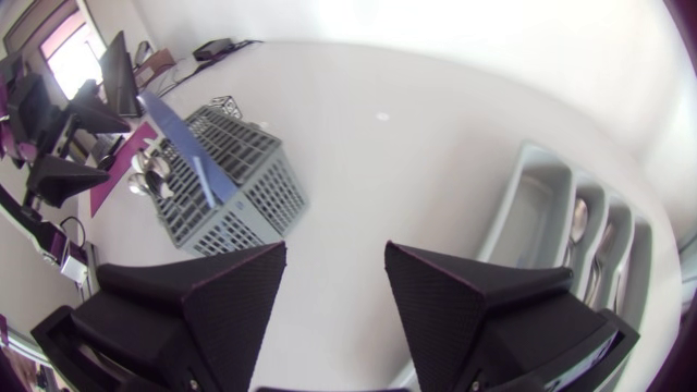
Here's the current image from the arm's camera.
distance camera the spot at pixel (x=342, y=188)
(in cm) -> about 33.9 cm
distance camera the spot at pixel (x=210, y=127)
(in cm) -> about 29.3 cm
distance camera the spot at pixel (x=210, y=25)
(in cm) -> about 97.7 cm
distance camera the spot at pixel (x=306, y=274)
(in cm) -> about 27.5 cm
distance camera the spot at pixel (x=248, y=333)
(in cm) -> about 7.5 cm
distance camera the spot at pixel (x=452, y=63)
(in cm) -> about 49.6 cm
